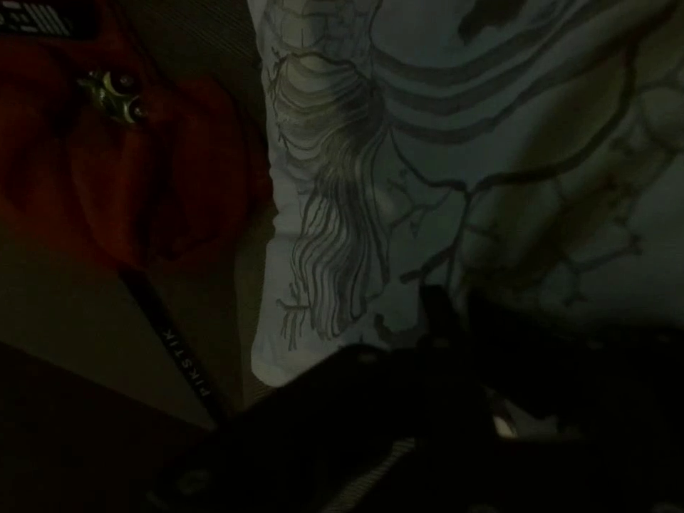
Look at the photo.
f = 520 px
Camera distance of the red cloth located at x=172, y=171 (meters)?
0.687 m.
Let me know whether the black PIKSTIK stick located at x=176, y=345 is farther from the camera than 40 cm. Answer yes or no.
Yes.
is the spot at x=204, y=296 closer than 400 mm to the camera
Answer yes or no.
No.
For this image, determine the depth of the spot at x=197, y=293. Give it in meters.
0.838 m.
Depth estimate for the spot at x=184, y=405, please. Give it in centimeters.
90.2 cm.
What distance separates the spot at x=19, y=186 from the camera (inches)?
26.8 in.
